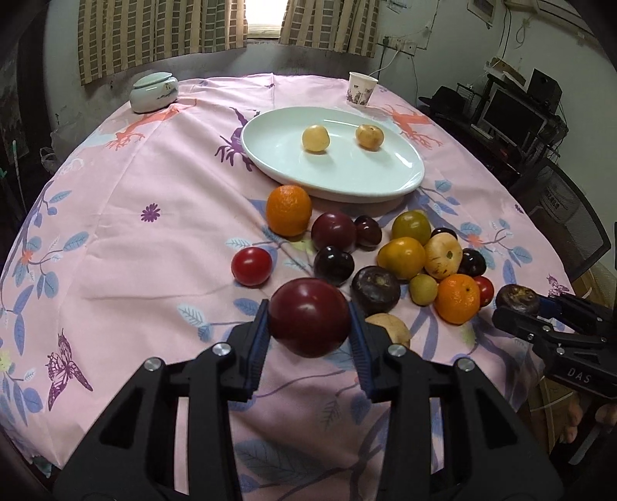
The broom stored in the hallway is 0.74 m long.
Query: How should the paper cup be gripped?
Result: Gently, so it isn't crushed
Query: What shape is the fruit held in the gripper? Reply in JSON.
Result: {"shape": "round"}
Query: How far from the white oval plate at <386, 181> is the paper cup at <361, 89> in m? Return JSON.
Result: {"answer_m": 0.332}
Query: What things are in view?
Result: Fruit, plate, cup, lidded jar, tablecloth, monitor, curtains
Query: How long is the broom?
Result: The broom is 0.74 m long.
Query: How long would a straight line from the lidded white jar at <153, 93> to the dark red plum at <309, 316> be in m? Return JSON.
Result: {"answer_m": 0.608}
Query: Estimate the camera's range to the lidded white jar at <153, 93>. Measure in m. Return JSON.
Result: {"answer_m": 0.386}
